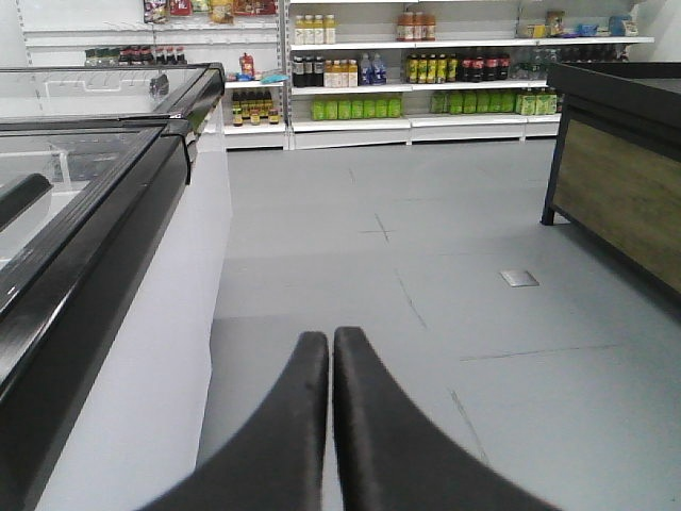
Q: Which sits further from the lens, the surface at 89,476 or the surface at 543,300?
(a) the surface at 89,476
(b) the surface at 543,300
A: b
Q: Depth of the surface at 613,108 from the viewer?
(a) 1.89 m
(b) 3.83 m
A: a
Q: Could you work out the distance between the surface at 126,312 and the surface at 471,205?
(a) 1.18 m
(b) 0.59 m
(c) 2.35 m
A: c
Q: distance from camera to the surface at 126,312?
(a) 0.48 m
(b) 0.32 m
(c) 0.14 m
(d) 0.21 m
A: a
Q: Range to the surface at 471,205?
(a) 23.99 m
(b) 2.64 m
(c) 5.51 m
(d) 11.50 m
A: b
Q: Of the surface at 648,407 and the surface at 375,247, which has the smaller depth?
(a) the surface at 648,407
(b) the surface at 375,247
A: a
